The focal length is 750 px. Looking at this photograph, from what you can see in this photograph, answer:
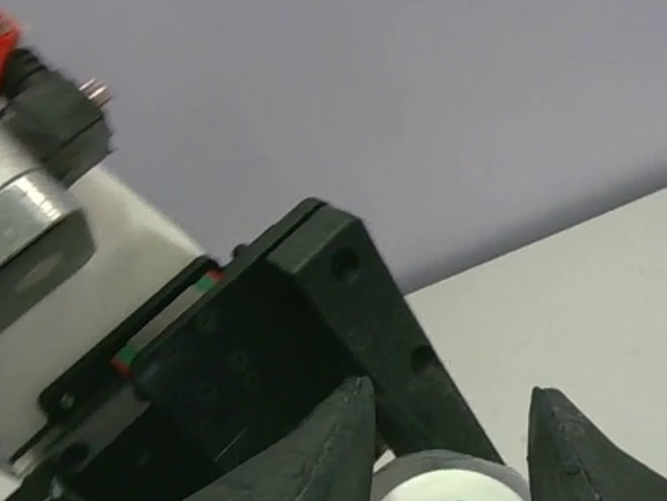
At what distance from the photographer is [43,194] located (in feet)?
0.436

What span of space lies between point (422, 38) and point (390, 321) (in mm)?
525

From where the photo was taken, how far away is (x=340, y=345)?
0.176m

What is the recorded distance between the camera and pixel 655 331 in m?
0.729

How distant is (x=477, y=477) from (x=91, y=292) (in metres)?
0.098

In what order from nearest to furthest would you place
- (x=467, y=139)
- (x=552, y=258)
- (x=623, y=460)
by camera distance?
(x=623, y=460)
(x=467, y=139)
(x=552, y=258)

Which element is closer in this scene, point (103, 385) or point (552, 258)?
point (103, 385)

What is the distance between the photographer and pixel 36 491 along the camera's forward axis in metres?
0.157

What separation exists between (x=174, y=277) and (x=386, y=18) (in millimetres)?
504

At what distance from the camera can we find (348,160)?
0.719 m

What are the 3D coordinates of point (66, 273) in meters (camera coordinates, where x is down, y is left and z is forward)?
(0.005, 0.049, 0.150)

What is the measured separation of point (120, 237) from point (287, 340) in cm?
4.5

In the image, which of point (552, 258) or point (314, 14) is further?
point (552, 258)

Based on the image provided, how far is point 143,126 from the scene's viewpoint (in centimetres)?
63.9

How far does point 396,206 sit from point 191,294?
0.602 meters

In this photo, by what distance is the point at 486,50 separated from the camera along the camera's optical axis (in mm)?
689

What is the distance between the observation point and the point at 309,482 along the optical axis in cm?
9.3

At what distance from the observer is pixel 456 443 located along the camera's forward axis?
0.600 feet

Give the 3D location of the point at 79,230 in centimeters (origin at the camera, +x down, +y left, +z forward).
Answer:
(-0.3, 4.4, 14.2)

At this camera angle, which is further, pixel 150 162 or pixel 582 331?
pixel 582 331

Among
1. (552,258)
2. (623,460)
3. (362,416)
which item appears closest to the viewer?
(623,460)

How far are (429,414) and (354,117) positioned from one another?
0.534m

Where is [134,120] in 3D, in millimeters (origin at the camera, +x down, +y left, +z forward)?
(-101, 153, 634)
